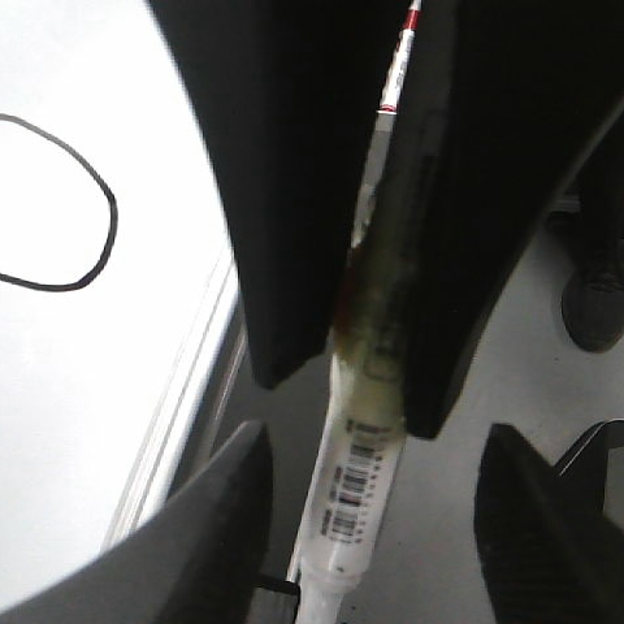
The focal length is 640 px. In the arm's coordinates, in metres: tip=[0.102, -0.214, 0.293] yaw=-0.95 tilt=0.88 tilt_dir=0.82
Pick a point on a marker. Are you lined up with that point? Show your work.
Marker: at (351, 489)
Where the gripper would land if it went straight down: (374, 468)
Offset right in the picture ≈ -0.002 m
Offset up in the picture ≈ -0.005 m
Picture right, in the arm's axes = (cos(yaw), sin(yaw)) = (cos(-0.95), sin(-0.95)) = (0.582, -0.813)
Picture up, in the arm's axes = (-sin(yaw), cos(yaw)) = (0.813, 0.582)
Move = offset right · picture right + offset up · picture up = -0.002 · (0.582, -0.813) + (-0.005) · (0.813, 0.582) = (-0.005, -0.001) m
Goal = tip + move = (0.102, -0.214) + (-0.005, -0.001) = (0.097, -0.215) m
Distance to move = √((-0.005)² + (-0.001)²) = 0.005 m
Lined up (within 0.02 m)? 0.005 < 0.02, so yes
